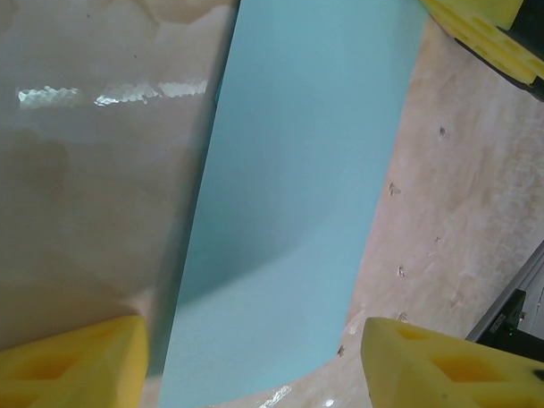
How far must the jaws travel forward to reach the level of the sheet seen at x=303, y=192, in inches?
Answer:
About 1.8 inches.
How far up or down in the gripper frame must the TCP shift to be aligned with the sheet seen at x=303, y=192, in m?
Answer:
Go 0.021 metres up.
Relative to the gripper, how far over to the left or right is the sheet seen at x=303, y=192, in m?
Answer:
Roughly 0.017 metres to the right.
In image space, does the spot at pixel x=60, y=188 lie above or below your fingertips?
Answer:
In the photo, the spot at pixel x=60, y=188 is above the fingertips.
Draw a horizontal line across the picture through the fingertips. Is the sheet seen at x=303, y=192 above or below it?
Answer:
In the picture, the sheet seen at x=303, y=192 is above the fingertips.
